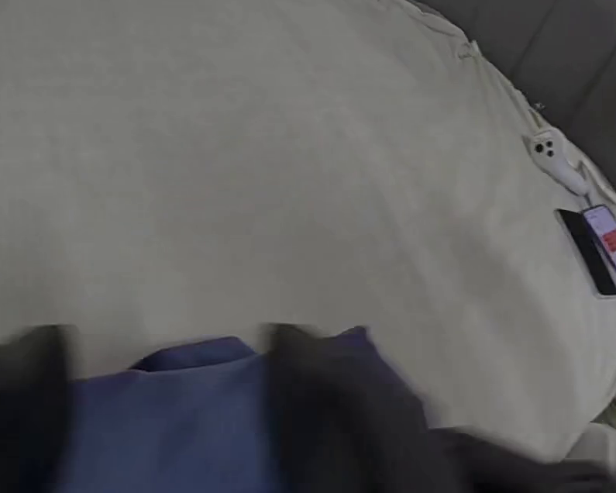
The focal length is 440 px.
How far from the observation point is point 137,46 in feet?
1.438

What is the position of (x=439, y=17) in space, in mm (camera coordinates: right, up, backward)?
(328, 486, -895)

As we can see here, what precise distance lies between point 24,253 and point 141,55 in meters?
0.289

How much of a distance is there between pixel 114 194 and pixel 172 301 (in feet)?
0.322

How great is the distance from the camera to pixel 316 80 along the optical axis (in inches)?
21.65

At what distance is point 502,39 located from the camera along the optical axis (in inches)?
32.60

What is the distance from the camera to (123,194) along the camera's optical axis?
314 millimetres

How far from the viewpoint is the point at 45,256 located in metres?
0.254

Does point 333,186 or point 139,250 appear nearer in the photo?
point 139,250

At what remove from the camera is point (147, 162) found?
0.344 meters

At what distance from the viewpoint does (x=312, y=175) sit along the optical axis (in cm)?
43.0

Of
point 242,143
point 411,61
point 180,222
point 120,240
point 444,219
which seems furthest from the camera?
point 411,61

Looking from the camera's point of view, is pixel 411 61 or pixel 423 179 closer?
pixel 423 179

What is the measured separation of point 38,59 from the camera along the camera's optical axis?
0.353m

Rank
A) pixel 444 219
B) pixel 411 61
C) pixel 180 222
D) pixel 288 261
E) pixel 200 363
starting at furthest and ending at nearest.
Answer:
pixel 411 61
pixel 444 219
pixel 288 261
pixel 180 222
pixel 200 363

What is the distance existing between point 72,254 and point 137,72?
0.784 ft

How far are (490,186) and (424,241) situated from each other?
7.64 inches

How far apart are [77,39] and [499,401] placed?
1.843ft

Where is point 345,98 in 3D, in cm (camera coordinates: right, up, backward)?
(5.3, 18.7, -55.0)

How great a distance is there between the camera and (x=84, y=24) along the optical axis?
1.387 feet

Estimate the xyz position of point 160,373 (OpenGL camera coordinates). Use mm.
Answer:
(-71, -68, -214)

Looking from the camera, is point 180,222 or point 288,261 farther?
point 288,261

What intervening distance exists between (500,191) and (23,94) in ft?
1.932
